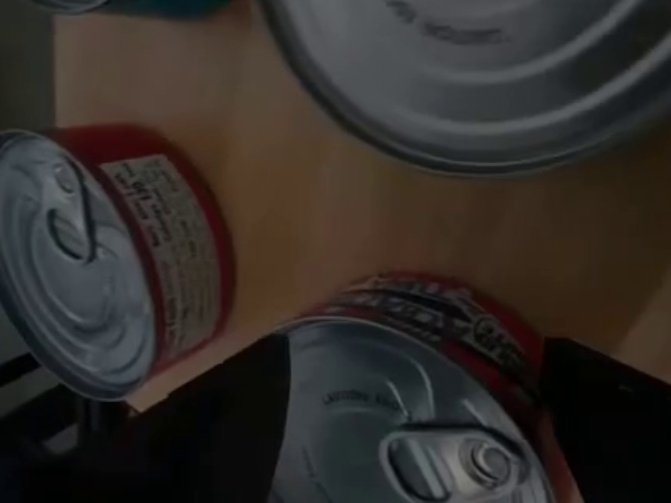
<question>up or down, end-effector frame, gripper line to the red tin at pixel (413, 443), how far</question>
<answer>down: 1.5 centimeters</answer>
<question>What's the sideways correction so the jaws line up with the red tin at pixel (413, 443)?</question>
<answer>left: 0.3 centimeters</answer>
